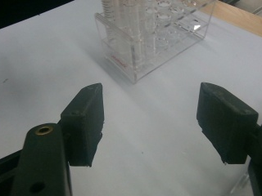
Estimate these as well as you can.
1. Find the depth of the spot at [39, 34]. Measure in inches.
13.5 inches or so.
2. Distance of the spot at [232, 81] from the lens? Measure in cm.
About 24.3 centimeters.
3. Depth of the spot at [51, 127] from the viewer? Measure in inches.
Its depth is about 2.9 inches.
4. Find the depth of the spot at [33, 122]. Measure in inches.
The depth is 9.0 inches.
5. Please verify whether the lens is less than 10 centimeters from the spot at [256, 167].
yes
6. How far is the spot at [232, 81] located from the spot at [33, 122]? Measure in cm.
About 27.1 centimeters.
